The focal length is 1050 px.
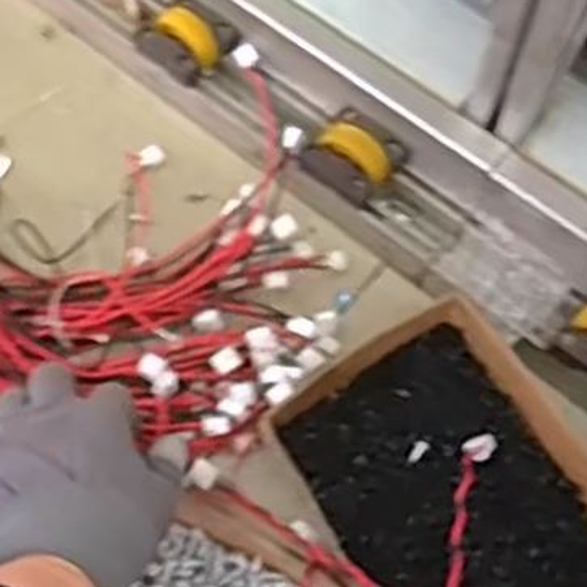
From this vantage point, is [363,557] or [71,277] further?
[71,277]

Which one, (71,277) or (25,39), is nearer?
(71,277)

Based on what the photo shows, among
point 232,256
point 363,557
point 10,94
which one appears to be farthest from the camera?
point 10,94

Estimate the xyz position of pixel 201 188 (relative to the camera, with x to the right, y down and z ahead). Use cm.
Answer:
(-6.4, -7.3, 72.4)

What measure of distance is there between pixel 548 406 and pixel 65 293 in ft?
0.999

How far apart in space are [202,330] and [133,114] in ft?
0.610

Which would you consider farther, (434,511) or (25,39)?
(25,39)

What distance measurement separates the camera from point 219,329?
2.156 ft

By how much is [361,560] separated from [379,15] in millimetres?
346

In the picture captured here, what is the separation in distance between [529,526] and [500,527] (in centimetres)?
1.6

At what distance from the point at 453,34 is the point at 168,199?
215mm

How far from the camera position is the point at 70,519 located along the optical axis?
46.2 centimetres

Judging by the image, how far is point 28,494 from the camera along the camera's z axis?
0.471 m

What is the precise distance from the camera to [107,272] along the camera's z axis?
68.5cm

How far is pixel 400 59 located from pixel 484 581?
323mm

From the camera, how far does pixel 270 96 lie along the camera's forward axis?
71.1cm

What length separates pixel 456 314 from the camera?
2.103 feet

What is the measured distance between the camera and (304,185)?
680mm

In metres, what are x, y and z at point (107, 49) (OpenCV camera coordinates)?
(-0.137, -0.180, 0.763)

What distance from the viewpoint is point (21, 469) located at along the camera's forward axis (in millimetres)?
478

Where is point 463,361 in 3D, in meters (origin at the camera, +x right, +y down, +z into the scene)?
(0.102, 0.041, 0.647)

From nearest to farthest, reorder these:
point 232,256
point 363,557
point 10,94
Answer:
point 363,557 → point 232,256 → point 10,94

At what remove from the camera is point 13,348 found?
2.129 feet
